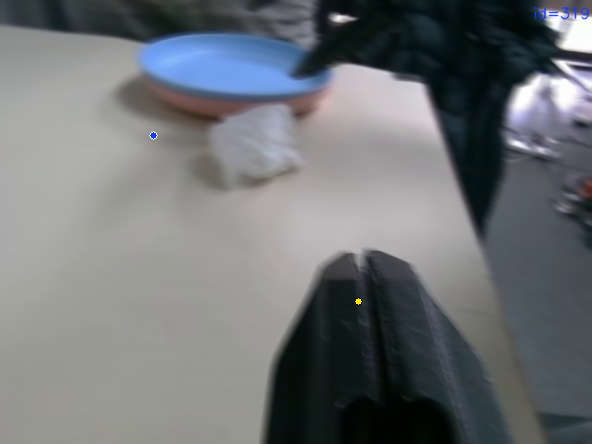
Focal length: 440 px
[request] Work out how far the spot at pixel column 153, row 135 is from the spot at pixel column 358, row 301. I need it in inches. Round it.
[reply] 13
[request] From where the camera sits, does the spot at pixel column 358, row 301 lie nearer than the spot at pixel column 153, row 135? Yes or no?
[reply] yes
